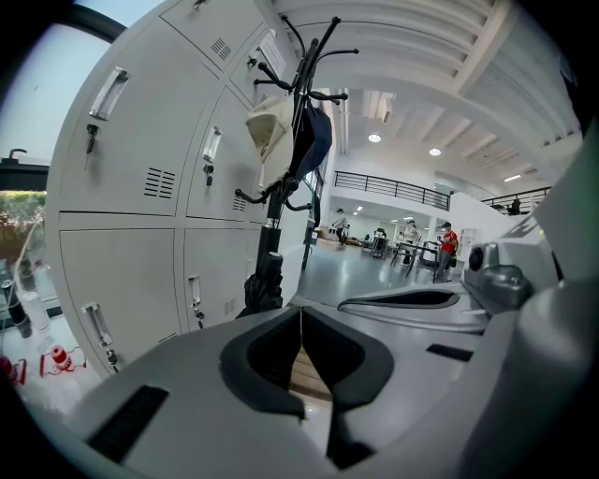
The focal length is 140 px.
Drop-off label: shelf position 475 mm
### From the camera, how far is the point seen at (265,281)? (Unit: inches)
10.1 inches, roughly.

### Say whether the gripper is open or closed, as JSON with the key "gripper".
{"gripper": "open"}

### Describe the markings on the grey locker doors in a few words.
Rows of short dark vent slots

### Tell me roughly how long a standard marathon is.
About 42.2 kilometres

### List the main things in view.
Lockers, coat rack, hats, keys, railing, people, gripper

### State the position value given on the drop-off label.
The drop-off label gives a position of 475 mm.

